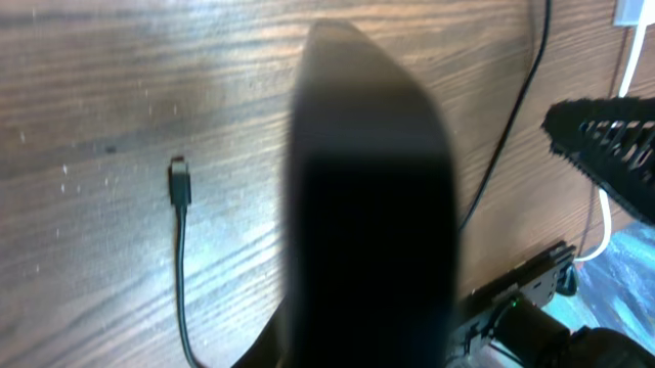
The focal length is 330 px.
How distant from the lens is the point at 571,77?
13.57 inches

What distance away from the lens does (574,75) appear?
34.5cm

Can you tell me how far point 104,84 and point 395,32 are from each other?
18.3 cm

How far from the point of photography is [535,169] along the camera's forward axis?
37.6 centimetres

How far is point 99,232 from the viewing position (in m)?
0.194

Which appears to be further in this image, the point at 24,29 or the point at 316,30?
the point at 316,30

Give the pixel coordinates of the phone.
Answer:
[370,204]

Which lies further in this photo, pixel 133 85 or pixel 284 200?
pixel 284 200

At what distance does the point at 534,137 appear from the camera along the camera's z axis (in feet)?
1.158

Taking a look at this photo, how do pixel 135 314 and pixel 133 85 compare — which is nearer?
pixel 133 85

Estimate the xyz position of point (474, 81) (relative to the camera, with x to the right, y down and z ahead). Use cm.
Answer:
(12.5, -8.9, 28.4)

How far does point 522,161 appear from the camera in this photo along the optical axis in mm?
358

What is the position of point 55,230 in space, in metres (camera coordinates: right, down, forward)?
(-0.152, 0.026, 0.184)

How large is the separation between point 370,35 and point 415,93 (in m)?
0.060

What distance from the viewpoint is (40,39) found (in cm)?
15.3

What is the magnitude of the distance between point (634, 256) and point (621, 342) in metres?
0.674

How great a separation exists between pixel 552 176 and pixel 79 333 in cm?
47.9

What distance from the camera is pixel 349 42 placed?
0.217m
